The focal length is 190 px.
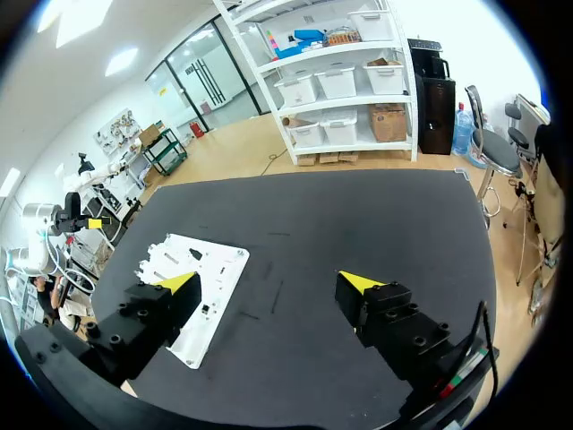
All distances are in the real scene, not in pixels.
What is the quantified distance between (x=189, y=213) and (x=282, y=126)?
3.869 feet

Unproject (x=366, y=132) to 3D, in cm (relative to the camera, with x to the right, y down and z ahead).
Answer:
(76.0, -65.0, 137.1)

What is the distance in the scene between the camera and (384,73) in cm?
81.0

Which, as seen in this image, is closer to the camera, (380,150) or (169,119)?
(380,150)

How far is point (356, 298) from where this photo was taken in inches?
3.12

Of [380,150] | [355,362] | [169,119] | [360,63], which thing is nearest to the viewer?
[355,362]

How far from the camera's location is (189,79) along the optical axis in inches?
102.81

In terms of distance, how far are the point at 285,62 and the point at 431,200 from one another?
50.58 inches

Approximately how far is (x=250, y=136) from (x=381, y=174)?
2.384 metres

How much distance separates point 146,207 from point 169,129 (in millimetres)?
2758

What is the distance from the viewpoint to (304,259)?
0.309 meters

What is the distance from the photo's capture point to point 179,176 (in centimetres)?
264.6

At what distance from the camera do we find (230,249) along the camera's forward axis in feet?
1.231

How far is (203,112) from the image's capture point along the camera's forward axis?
3.155m

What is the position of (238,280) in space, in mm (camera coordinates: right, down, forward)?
(-69, 131, 326)

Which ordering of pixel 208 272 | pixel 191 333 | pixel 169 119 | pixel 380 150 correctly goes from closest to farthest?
pixel 191 333, pixel 208 272, pixel 380 150, pixel 169 119

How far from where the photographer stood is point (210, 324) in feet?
0.898

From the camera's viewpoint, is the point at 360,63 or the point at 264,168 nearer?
the point at 360,63

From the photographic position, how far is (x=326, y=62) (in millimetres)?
1197

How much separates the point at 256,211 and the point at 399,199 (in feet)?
1.013

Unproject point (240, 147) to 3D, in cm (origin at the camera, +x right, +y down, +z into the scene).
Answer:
(-46.6, -81.1, 235.7)

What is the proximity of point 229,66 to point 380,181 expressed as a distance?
3243mm

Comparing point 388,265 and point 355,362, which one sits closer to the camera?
point 355,362
